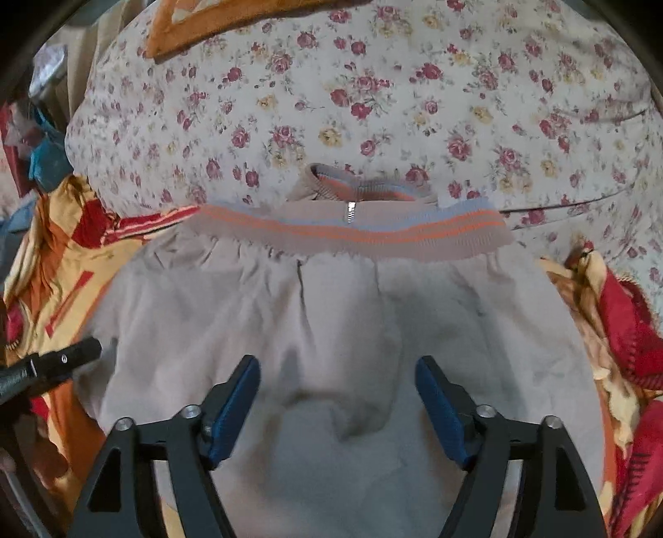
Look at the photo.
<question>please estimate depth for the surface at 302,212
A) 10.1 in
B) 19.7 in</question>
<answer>A</answer>
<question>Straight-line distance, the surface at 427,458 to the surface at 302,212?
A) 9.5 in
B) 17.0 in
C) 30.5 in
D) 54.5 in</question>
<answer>A</answer>
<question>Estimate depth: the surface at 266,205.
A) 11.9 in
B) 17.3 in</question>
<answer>A</answer>
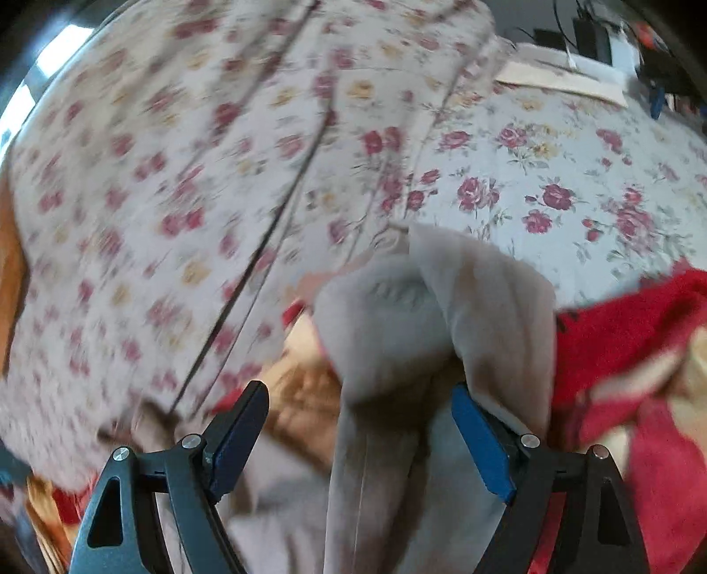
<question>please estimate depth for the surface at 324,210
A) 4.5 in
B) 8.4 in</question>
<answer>B</answer>
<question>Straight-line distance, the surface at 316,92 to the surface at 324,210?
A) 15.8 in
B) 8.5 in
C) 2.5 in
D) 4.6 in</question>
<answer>D</answer>
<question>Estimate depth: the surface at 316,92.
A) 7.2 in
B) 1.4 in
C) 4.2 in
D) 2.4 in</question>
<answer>A</answer>
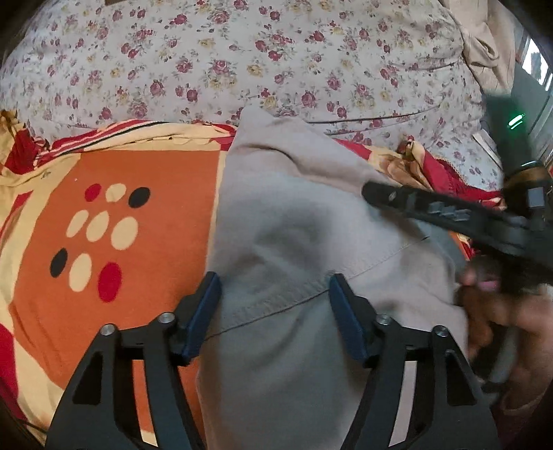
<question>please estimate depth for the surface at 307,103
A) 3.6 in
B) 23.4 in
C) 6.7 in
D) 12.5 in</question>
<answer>D</answer>
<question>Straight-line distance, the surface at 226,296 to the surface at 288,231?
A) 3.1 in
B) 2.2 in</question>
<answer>B</answer>
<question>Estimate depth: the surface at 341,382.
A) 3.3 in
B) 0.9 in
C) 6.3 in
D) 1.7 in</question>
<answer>A</answer>
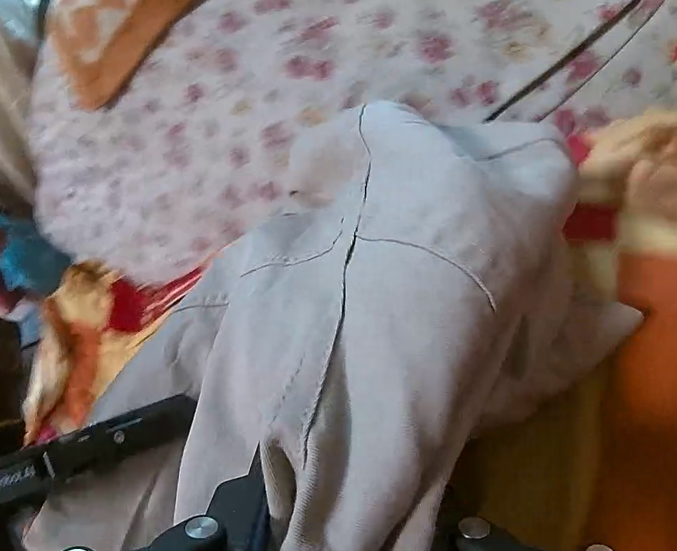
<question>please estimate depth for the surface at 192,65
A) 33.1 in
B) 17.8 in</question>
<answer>B</answer>
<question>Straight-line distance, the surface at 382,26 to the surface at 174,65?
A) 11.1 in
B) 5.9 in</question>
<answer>A</answer>
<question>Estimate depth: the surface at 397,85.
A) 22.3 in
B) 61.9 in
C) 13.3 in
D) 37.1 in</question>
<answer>C</answer>
